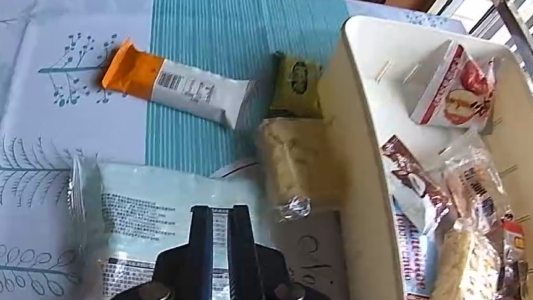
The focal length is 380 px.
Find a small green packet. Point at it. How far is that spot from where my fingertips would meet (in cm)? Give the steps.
Where the fingertips would meet: pixel (211, 221), depth ~ 13.1 cm
Small green packet: pixel (295, 94), depth ~ 34.2 cm
Forward = object depth - fingertip depth = 34.2 - 13.1 = 21.1 cm
Right of the fingertips ~ 7.6 cm
Down from the fingertips ~ -6.0 cm
Straight-line distance = sqrt(forward**2 + right**2 + down**2) = sqrt(21.1**2 + 7.6**2 + (-6.0)**2) = 23.2 cm
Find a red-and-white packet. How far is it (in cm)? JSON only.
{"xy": [449, 91], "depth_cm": 33.4}
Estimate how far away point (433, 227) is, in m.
0.26
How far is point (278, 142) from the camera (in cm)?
30.6
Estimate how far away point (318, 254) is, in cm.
29.3
